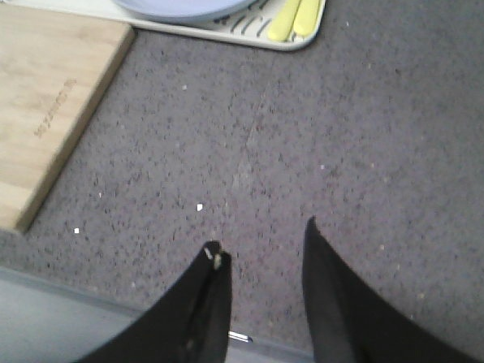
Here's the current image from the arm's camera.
[request] Which vertical adjustment, up or down in the camera picture, aims the jaws straight at the yellow spoon at pixel (301, 6)?
[reply] Up.
[request] Relative to the TCP, is the yellow spoon at pixel (301, 6) off to the right? (yes/no)
[reply] Yes.
[request] Robot self-check: advance 200 mm in gripper direction; still short of the yellow spoon at pixel (301, 6)? (yes/no)
[reply] Yes.
